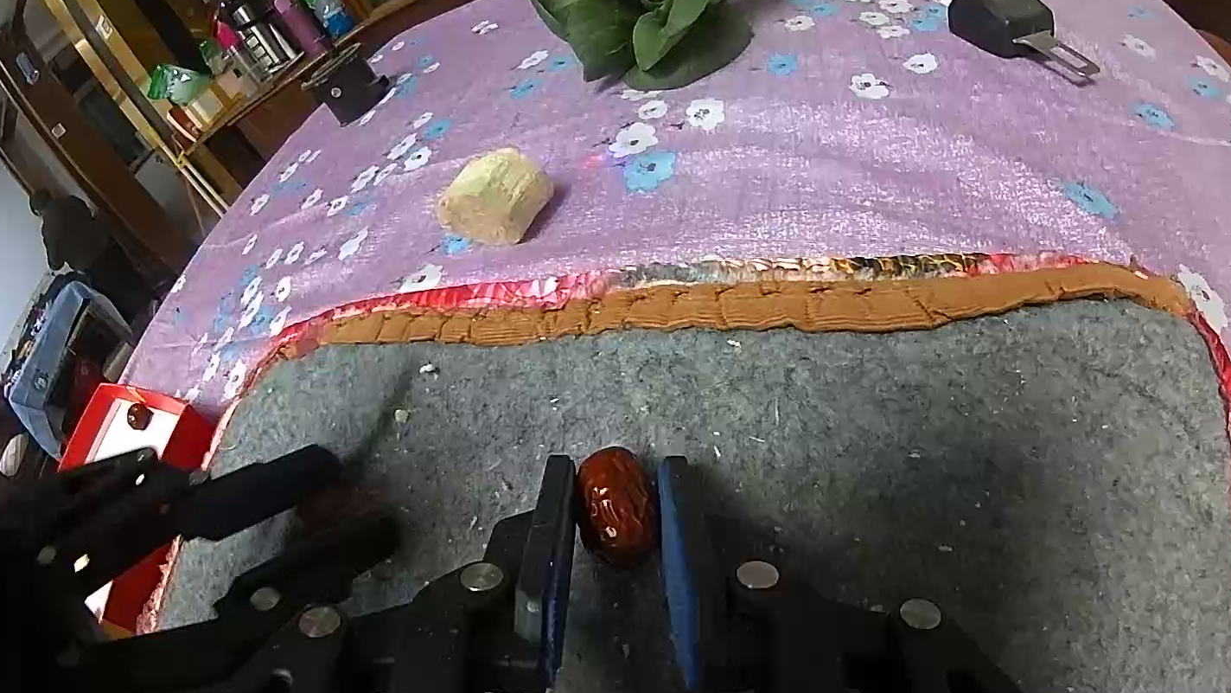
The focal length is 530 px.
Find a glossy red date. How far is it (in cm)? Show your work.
Location: (614, 508)
Edges: (612, 445), (623, 566)
Apparent size = √((623 − 612)² + (566 − 445)²) = 121 px
True size ≈ 2.8 cm
Depth = focal length × true size ÷ apparent size = 530 × 2.8 ÷ 121 = 12.3 cm
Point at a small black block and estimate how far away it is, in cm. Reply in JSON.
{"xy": [348, 79], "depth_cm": 42.6}
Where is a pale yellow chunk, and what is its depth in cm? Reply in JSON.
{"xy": [494, 195], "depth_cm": 20.2}
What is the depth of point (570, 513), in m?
0.106
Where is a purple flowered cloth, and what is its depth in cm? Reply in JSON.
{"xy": [863, 157], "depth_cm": 17.6}
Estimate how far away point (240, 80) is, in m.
1.491
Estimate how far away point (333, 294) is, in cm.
25.6
